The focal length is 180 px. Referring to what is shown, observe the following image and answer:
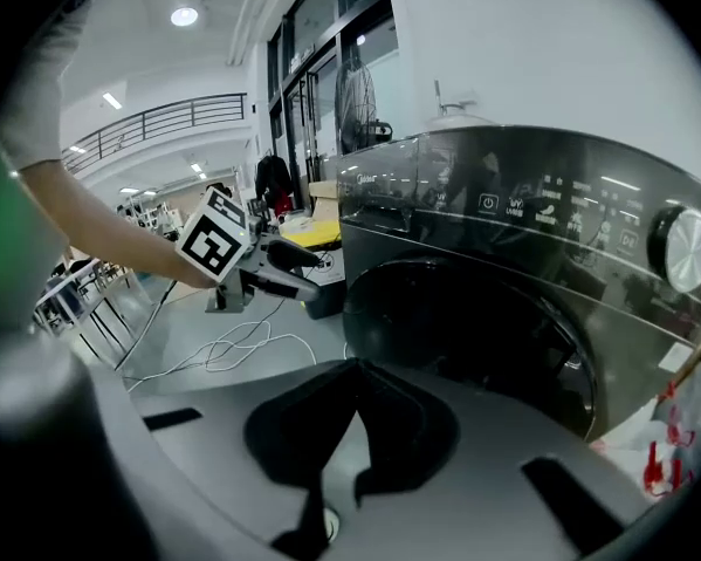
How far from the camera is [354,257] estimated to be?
14.79 inches

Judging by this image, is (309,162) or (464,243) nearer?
(464,243)

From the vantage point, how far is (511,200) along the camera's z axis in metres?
0.115

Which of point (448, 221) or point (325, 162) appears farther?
point (325, 162)

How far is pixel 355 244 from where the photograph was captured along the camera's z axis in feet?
1.164

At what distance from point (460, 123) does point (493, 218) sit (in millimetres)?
272

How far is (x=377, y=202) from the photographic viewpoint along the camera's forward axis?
10.17 inches

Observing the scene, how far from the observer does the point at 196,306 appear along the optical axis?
1383 millimetres

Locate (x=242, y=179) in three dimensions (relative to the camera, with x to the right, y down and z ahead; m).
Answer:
(-3.022, -2.757, 4.081)

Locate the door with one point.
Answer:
(472,325)

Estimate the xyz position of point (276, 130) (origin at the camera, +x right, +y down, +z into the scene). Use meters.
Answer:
(-1.632, -3.205, 2.948)

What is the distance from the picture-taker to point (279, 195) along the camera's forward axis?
2670 millimetres

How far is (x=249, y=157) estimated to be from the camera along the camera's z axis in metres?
4.089

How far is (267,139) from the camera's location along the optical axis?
118.78 inches

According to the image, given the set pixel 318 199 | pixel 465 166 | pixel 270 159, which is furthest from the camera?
pixel 270 159

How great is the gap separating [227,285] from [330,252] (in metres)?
0.778

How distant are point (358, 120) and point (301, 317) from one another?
124.3 centimetres

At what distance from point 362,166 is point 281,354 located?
994 mm
